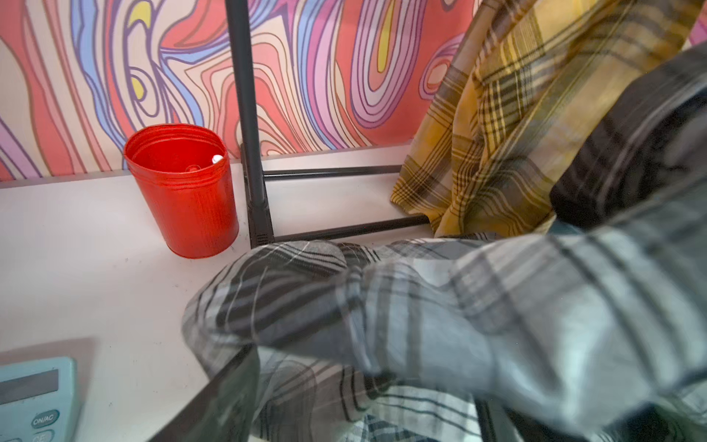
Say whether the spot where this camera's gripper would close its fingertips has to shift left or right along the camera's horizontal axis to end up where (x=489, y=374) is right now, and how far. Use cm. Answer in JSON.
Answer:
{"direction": "right", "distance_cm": 4.2}

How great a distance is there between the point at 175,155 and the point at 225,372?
0.371 m

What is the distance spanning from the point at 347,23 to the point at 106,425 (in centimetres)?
66.2

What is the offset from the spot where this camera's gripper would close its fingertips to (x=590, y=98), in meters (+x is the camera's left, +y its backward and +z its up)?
(-0.215, -0.130, 0.152)

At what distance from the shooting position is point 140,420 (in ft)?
0.836

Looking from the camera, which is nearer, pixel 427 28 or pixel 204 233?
pixel 204 233

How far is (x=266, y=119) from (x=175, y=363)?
1.476 feet

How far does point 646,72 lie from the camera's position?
0.670ft

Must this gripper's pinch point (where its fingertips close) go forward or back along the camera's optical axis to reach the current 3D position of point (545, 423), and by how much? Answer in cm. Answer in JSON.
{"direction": "back", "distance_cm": 3.5}

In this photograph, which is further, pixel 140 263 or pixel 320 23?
pixel 320 23

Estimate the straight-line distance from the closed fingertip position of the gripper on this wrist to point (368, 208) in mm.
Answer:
447

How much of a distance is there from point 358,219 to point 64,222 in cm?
46.3

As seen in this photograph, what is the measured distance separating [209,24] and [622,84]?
0.542 m

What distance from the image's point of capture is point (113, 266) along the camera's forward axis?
1.134 ft

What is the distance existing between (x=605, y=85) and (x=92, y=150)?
722mm

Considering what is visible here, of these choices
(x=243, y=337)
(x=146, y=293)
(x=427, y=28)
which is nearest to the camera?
(x=243, y=337)

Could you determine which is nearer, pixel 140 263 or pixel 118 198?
pixel 140 263

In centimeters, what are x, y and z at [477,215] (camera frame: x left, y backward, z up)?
(-17.9, -36.3, 0.4)

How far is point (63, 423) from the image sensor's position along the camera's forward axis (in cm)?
22.4

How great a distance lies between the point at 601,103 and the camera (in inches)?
8.77

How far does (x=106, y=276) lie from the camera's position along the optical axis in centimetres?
33.5

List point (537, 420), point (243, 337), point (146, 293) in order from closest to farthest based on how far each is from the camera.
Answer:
1. point (537, 420)
2. point (243, 337)
3. point (146, 293)

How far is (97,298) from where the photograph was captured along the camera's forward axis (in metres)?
0.316

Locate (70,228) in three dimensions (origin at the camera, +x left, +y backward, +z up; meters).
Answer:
(0.424, -0.367, -0.015)

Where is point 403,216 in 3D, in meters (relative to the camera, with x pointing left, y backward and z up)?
(-0.107, -0.542, 0.004)

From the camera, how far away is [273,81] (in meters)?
0.509

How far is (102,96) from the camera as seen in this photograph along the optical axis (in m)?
0.400
